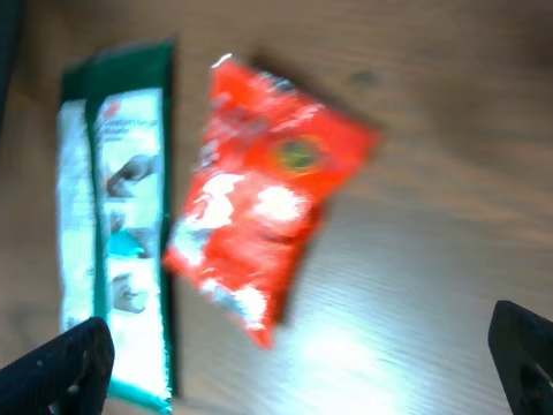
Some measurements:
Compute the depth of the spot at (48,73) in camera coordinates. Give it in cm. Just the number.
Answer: 37.1
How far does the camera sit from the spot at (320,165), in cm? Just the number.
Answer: 22.4
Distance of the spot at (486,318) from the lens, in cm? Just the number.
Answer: 20.9
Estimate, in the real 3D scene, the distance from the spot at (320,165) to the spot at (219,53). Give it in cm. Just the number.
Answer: 12.8
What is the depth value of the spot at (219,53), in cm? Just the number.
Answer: 28.2
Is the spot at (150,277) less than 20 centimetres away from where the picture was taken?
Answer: no
